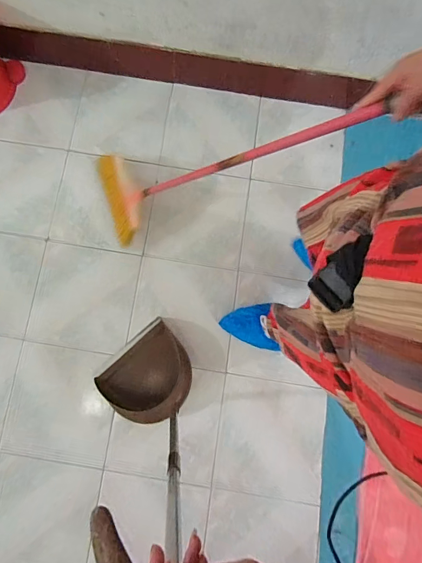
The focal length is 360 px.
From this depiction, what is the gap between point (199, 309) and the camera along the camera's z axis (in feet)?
3.65

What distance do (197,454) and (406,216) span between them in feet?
3.17

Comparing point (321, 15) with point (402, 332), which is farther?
point (321, 15)

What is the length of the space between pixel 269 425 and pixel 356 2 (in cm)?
112.1

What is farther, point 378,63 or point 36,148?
point 36,148

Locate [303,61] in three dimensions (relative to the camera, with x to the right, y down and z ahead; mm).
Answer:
(268, -658, 997)

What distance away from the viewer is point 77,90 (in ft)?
3.68

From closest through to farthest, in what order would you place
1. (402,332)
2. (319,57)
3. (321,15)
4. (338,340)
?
(402,332) → (338,340) → (321,15) → (319,57)

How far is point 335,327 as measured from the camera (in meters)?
0.37

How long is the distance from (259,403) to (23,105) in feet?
3.97

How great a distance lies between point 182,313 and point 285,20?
85.3 cm

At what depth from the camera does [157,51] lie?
1.01m

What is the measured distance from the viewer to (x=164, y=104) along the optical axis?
1130 millimetres

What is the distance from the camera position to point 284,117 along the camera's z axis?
123.2cm

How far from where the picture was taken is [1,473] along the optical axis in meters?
1.08

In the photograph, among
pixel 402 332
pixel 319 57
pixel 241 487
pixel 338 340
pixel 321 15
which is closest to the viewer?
pixel 402 332

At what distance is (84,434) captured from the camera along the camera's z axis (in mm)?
1059

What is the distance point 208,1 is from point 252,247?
693 millimetres

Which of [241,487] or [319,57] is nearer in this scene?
[319,57]

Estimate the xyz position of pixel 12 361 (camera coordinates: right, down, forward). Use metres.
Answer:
(-0.595, 0.223, 1.058)

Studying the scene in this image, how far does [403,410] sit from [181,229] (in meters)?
0.93

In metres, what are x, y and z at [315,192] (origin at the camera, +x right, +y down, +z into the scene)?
(0.334, -0.303, 1.170)

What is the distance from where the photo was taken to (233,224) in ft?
3.75
